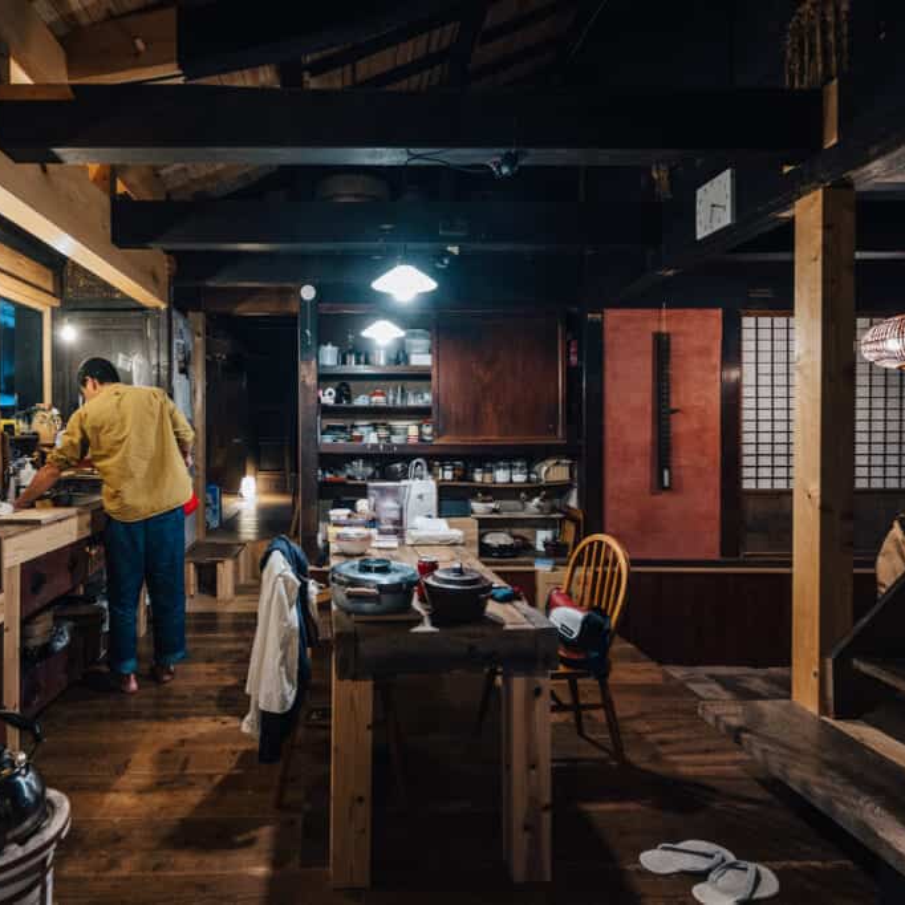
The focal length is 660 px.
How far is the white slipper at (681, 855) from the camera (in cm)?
238.5
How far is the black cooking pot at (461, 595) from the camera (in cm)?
225.2
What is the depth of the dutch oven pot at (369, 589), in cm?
231.8
